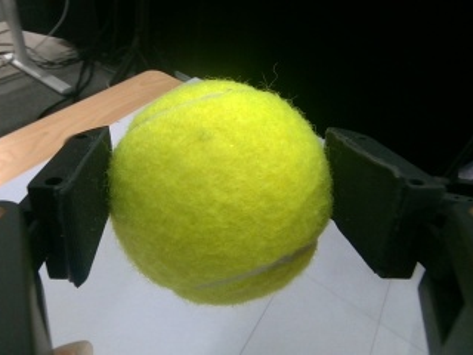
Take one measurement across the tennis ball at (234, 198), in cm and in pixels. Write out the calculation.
True size ~ 6.8 cm
Edge pixels: (122, 142), (316, 239)
Apparent size = sqrt((316 - 122)**2 + (239 - 142)**2) = 217 px
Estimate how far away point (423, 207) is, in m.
0.08
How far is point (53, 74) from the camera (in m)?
1.80
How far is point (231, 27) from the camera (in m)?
1.27
